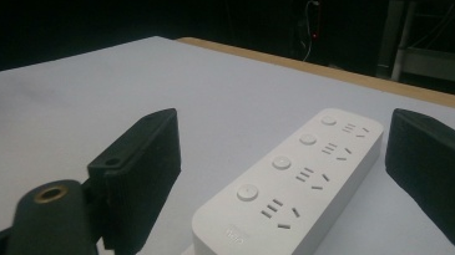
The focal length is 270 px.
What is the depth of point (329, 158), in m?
0.23
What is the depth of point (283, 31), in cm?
159.9
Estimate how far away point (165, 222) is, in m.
0.21
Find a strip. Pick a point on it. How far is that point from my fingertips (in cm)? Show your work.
Where the fingertips would meet: at (274, 121), depth ~ 11.2 cm
Strip: at (294, 185), depth ~ 20.0 cm
Forward = object depth - fingertip depth = 20.0 - 11.2 = 8.8 cm
Right of the fingertips ~ 2.2 cm
Down from the fingertips ~ 5.3 cm
Total distance = sqrt(forward**2 + right**2 + down**2) = sqrt(8.8**2 + 2.2**2 + 5.3**2) = 10.5 cm
